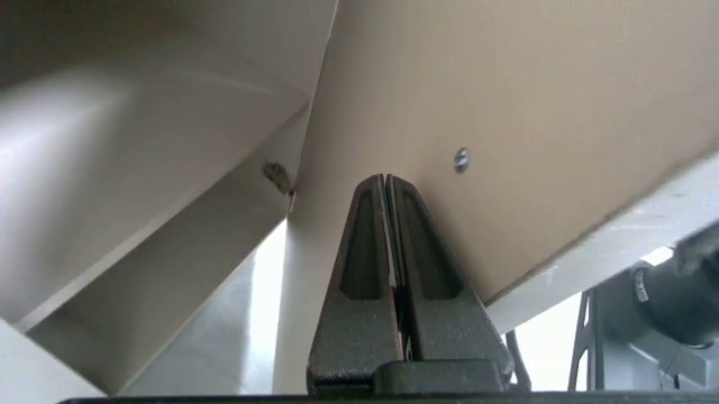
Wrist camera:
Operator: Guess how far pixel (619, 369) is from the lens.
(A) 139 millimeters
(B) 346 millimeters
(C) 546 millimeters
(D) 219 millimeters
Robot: B
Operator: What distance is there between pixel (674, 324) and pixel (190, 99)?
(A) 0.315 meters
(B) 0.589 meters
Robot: B
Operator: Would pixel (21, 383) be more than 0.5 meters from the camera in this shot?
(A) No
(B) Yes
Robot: A
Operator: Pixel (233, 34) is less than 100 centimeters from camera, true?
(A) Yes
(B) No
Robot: A
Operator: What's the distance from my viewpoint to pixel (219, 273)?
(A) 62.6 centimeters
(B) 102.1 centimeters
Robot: A
